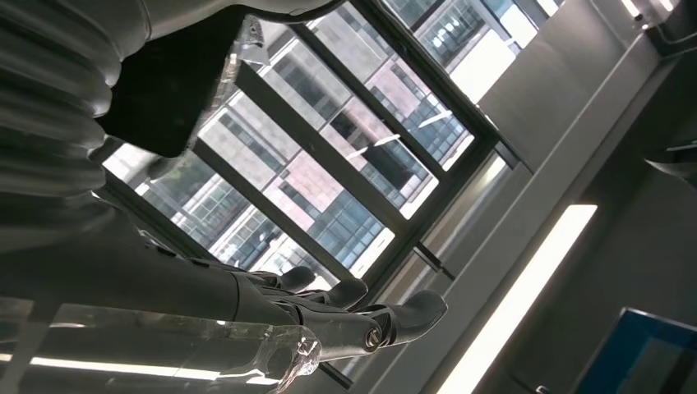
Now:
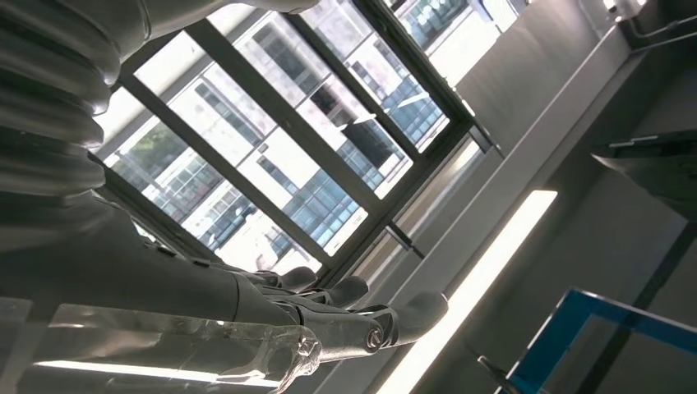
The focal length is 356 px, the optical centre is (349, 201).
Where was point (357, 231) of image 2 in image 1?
[384, 252]
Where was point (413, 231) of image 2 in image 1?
[442, 252]
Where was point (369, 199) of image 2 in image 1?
[395, 220]
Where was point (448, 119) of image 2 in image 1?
[472, 136]
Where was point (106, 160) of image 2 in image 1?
[137, 188]
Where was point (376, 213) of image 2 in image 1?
[403, 233]
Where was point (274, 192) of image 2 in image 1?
[296, 216]
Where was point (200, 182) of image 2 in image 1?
[225, 209]
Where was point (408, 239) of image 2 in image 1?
[436, 259]
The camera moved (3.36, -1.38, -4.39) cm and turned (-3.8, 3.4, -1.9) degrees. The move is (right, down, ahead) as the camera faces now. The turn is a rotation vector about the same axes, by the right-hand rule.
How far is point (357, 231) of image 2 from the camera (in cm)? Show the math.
Same point in image 1: (384, 252)
Lens distortion: small
With the camera's turn undone = (384, 252) rotated by (3.8, -3.4, 1.9) degrees = (361, 229)
Parallax in x = 361 - 357 = 4 px, too small to triangulate
Estimated depth ≈ 325.6 cm
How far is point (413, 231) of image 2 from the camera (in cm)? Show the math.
Same point in image 1: (442, 252)
Lens distortion: small
With the camera's turn undone = (442, 252) rotated by (3.8, -3.4, 1.9) degrees = (418, 230)
Parallax in x = 418 - 413 = 5 px, too small to triangulate
Estimated depth ≈ 347.7 cm
